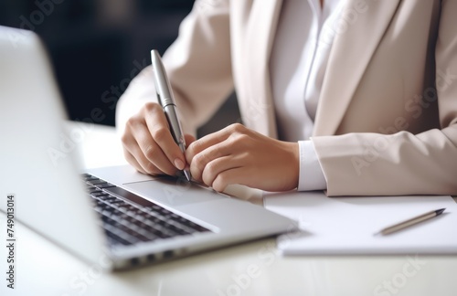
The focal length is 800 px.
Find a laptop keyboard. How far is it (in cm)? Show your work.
Position in the image: (133, 216)
Opposite edges: (86, 189), (208, 230)
Size in pixels = sqrt((208 - 86)**2 + (230 - 189)**2) = 129 px
Actual size ~ 12.4 cm
Depth = focal length * actual size / size in pixels = 800 * 12.4 / 129 = 76.9 cm
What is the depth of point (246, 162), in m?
0.897
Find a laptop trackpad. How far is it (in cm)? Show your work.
Position in the image: (172, 191)
Opposite edges: (122, 185), (226, 197)
Size in pixels = sqrt((226 - 122)**2 + (197 - 185)**2) = 105 px
Actual size ~ 11.4 cm
Depth = focal length * actual size / size in pixels = 800 * 11.4 / 105 = 86.9 cm
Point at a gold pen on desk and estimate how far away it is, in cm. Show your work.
Position in the image: (410, 222)
Opposite edges: (375, 235), (445, 208)
Size in pixels = sqrt((445 - 375)**2 + (235 - 208)**2) = 75 px
Actual size ~ 7.2 cm
Depth = focal length * actual size / size in pixels = 800 * 7.2 / 75 = 76.8 cm
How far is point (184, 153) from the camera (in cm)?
94.1
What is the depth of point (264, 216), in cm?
78.2
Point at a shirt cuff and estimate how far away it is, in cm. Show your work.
Position in the image: (310, 168)
Opposite edges: (304, 141), (313, 189)
Size in pixels = sqrt((313 - 304)**2 + (189 - 141)**2) = 49 px
Actual size ~ 5.6 cm
Depth = focal length * actual size / size in pixels = 800 * 5.6 / 49 = 91.4 cm
